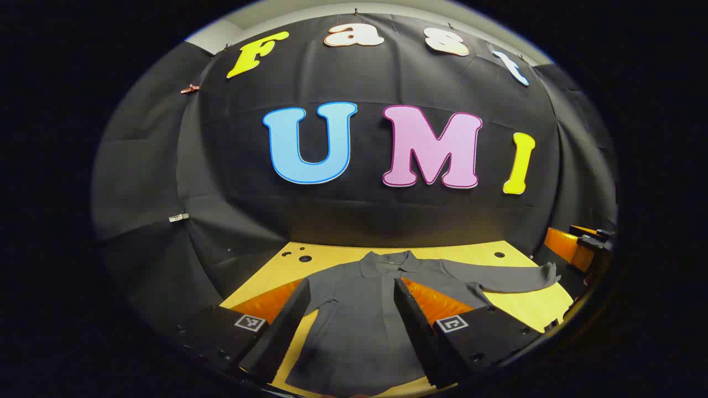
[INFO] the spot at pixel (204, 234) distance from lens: 58 centimetres
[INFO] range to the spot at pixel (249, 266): 72 centimetres
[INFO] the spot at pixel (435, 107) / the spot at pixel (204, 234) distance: 107 centimetres
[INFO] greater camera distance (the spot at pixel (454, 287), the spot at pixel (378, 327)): the spot at pixel (454, 287)
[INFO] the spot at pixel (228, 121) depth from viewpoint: 53 centimetres
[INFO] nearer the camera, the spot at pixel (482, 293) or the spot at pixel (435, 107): the spot at pixel (482, 293)
